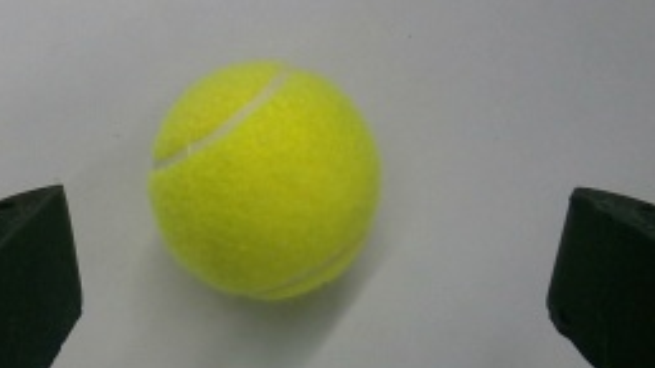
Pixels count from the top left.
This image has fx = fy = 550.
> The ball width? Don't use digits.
Six centimetres
